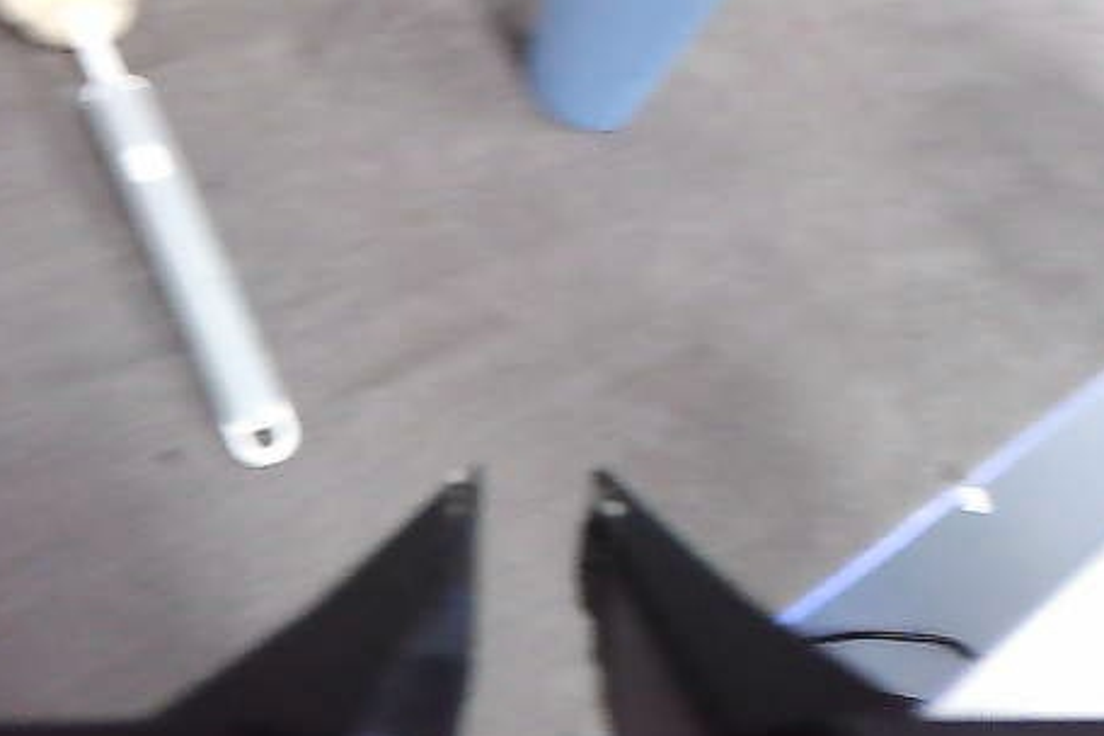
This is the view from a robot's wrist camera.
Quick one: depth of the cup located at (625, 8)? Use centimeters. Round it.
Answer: Approximately 46 cm
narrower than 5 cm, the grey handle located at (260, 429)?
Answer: Yes
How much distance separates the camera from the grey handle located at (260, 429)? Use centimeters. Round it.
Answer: Approximately 37 cm
